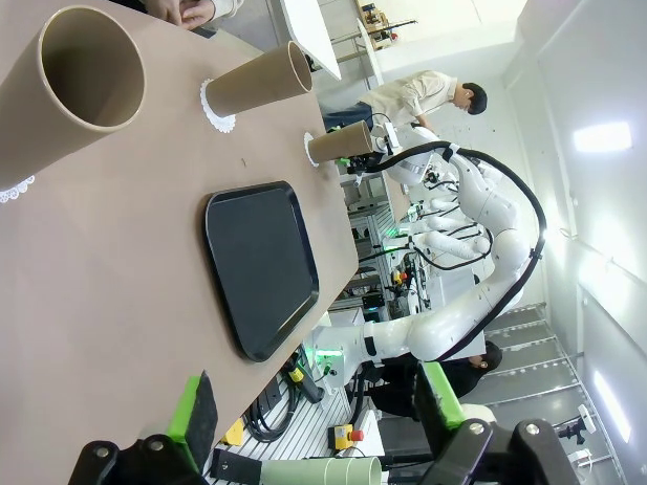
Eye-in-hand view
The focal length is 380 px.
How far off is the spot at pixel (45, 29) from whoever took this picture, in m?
0.14 m.
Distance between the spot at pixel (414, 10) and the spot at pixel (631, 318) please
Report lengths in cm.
402 cm.
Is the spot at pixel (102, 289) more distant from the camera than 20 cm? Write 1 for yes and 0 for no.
1
